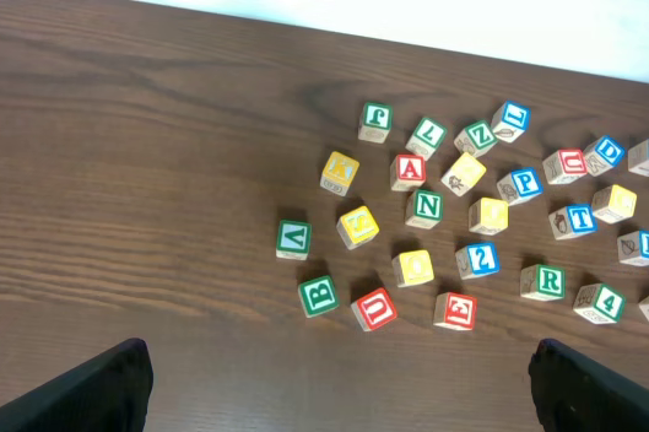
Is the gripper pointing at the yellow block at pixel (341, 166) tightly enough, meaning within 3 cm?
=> no
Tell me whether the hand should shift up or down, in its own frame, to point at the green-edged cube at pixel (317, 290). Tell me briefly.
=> The gripper should go down.
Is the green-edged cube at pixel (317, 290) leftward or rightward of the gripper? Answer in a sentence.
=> Relative to the end effector, the green-edged cube at pixel (317, 290) falls on the left.
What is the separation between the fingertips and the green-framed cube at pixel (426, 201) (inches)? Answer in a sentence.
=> From the fingertips, the distance to the green-framed cube at pixel (426, 201) comes to 12.9 in.
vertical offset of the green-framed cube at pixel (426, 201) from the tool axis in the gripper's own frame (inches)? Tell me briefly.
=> Shift 3.5 in down.
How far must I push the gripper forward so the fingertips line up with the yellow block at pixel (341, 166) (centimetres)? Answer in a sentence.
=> Only counting the approach direction, the yellow block at pixel (341, 166) is forward of the fingertip plane by 31.8 cm.
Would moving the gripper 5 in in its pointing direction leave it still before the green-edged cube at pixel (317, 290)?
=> yes
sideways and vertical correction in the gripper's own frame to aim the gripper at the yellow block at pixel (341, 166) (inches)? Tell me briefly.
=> Move the gripper 0.2 in right and 2.2 in down.
